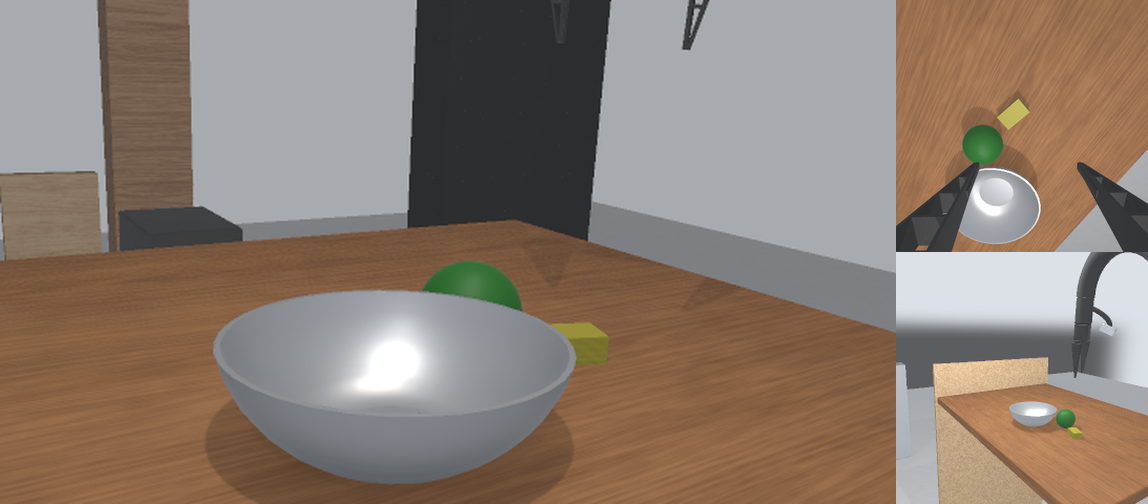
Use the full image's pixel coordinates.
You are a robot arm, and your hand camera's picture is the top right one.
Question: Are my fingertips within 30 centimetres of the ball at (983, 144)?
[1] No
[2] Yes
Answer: [2] Yes

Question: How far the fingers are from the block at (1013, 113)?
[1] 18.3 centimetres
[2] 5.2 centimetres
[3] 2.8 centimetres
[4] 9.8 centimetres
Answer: [1] 18.3 centimetres

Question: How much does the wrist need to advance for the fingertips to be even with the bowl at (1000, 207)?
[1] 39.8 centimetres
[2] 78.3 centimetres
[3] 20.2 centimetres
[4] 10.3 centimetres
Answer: [3] 20.2 centimetres

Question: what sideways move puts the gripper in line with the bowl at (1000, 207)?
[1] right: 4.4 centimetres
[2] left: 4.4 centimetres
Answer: [2] left: 4.4 centimetres

